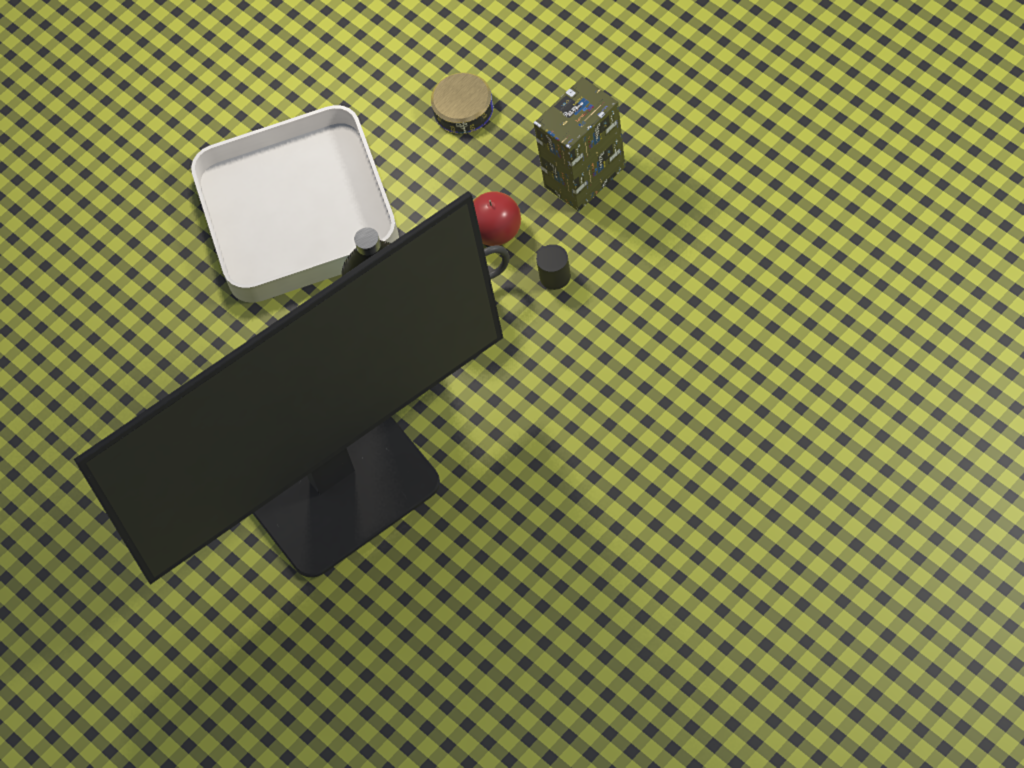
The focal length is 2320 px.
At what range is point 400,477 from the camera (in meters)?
2.975

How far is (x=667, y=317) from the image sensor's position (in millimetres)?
3057

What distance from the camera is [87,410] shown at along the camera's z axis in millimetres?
3083

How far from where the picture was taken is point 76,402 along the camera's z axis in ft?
10.140

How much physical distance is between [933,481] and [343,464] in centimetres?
74.6

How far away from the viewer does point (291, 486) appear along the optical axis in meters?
2.985

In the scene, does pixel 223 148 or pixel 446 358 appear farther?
pixel 223 148

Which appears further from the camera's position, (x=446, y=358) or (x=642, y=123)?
(x=642, y=123)

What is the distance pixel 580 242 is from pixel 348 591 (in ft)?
1.907

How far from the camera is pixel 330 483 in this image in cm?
297.0

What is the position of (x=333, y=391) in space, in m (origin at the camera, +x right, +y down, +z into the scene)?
(-0.215, 0.009, 2.788)

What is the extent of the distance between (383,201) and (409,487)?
445 millimetres

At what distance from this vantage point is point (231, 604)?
9.598ft

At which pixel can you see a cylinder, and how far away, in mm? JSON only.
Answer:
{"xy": [553, 267], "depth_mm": 3057}

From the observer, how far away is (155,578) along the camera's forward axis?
2.843 m

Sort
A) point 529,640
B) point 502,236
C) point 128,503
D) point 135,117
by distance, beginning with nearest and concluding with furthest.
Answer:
point 128,503 → point 529,640 → point 502,236 → point 135,117

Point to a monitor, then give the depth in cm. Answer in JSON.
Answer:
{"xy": [307, 412], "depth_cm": 278.5}

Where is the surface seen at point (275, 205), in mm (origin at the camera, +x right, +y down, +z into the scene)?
(-327, -247, 3204)

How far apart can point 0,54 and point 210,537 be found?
935 mm
